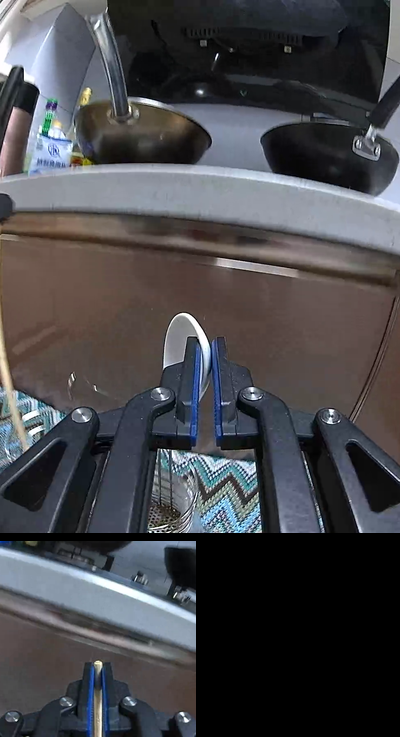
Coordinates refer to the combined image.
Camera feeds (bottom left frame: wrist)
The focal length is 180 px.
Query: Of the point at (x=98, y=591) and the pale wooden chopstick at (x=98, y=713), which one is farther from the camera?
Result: point at (x=98, y=591)
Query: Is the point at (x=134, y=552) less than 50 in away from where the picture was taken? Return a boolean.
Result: True
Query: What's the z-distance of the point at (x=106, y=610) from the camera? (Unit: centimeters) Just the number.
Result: 21.3
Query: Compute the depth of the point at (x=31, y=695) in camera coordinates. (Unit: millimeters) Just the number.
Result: 279
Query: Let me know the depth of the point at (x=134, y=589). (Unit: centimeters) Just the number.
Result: 22.4
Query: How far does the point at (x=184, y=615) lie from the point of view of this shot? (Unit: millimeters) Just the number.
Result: 222
